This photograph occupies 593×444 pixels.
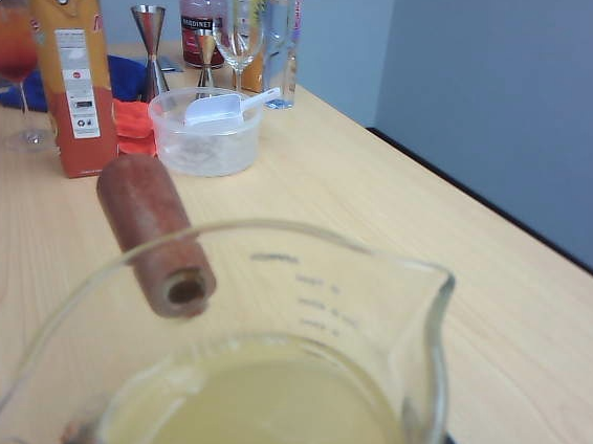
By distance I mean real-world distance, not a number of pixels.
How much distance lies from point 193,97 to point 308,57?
154.4cm

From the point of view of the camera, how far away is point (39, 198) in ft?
1.953

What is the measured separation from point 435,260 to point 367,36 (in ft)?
6.404

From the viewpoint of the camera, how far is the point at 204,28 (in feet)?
3.233

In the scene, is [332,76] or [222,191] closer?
[222,191]

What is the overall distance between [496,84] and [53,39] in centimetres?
167.2

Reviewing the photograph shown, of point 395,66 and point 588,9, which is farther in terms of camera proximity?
point 395,66

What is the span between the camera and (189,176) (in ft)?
2.188

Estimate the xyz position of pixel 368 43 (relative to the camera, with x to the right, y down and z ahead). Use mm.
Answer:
(342, -851, 2277)

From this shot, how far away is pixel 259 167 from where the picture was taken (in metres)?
0.702

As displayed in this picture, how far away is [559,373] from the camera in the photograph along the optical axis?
420mm

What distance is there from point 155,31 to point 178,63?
281 mm

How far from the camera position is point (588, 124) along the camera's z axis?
1.525m

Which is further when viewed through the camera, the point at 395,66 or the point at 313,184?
the point at 395,66

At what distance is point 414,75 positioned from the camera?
2.218 meters

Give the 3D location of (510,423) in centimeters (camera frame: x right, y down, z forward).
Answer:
(17.1, 16.1, 37.6)

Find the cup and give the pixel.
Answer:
(282,323)

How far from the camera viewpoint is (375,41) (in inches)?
90.10
